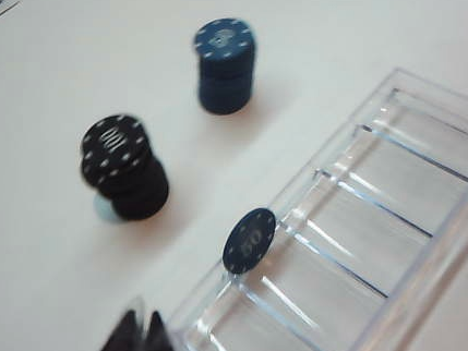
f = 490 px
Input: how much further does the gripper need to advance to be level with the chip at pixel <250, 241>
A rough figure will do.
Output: Close to 13 centimetres.
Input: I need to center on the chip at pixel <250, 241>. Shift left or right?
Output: right
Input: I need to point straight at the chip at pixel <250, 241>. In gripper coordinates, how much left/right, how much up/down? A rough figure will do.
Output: Shift 4 centimetres right and 9 centimetres down.
